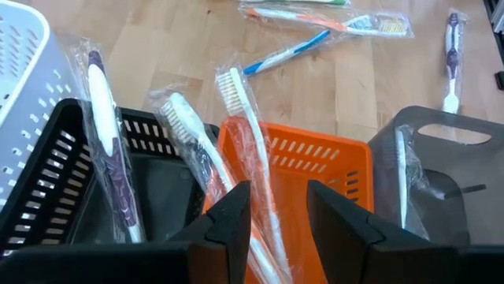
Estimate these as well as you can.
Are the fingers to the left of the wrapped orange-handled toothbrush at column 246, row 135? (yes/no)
No.
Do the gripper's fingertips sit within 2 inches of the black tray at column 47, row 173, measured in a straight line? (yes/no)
No.
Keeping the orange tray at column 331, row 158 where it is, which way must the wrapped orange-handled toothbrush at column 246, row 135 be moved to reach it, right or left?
right
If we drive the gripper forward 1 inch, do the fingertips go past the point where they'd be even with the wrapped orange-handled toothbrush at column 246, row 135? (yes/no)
No.
